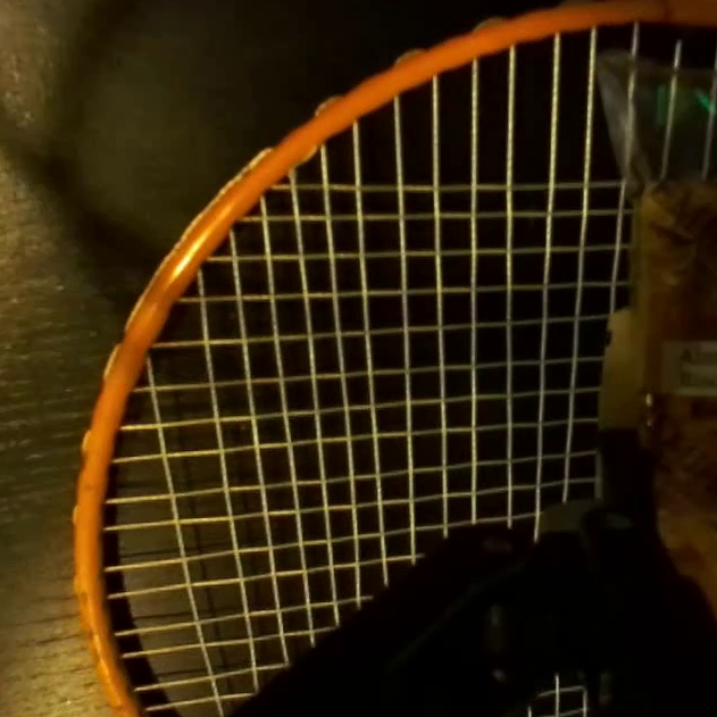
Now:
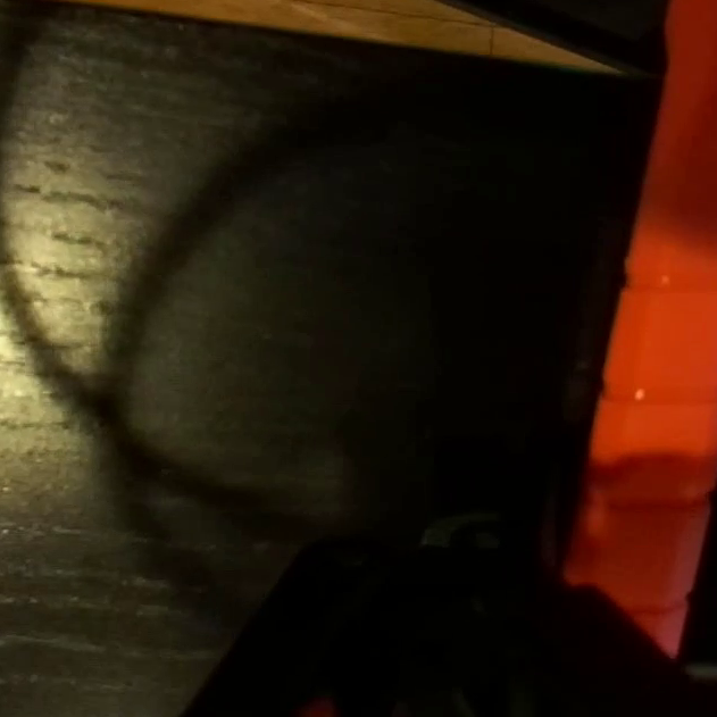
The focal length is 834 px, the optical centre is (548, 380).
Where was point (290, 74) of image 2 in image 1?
out of view
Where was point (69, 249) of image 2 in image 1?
out of view
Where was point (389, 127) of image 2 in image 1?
out of view
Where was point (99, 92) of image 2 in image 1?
out of view
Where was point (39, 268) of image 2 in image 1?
out of view
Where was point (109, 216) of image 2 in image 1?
out of view
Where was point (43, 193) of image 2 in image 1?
out of view
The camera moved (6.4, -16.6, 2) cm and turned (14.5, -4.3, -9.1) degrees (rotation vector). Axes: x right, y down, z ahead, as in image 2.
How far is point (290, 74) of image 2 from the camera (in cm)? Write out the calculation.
In image 1: out of view, so can't triangulate
Estimated depth ≈ 14.3 cm
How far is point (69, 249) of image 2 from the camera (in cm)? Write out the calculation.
In image 1: out of view, so can't triangulate
Estimated depth ≈ 14.3 cm
